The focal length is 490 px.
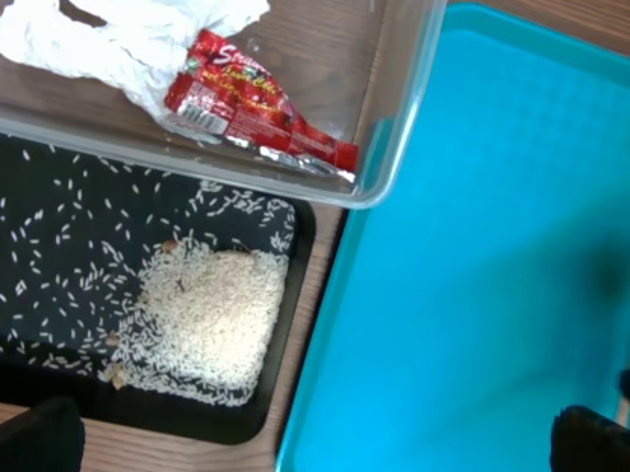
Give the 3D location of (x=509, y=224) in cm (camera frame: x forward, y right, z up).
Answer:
(38.2, 15.2, 0.9)

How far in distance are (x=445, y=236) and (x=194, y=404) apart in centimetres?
23.4

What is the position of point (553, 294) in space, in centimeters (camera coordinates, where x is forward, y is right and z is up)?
(39.4, 19.3, -4.7)

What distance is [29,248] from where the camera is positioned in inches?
13.72

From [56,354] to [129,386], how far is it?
5.7cm

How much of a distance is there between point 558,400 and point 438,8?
328 millimetres

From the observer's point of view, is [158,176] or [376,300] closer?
[158,176]

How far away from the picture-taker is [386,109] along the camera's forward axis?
29.4cm

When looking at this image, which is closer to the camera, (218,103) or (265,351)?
(218,103)

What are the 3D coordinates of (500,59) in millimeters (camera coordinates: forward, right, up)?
(365, 137, 130)

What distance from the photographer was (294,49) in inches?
13.75

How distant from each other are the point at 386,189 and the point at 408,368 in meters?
0.180

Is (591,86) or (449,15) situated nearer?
(449,15)

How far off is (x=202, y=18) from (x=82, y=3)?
0.235 feet

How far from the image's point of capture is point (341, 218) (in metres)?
0.370

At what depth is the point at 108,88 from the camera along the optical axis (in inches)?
13.26

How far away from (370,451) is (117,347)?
0.709 feet

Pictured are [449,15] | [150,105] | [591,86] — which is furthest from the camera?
[591,86]

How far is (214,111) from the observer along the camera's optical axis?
0.329m

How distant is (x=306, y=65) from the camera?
352 mm

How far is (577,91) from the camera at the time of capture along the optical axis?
1.226 feet

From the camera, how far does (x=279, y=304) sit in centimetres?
37.1

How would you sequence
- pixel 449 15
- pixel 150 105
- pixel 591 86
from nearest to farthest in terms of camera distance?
pixel 150 105, pixel 449 15, pixel 591 86
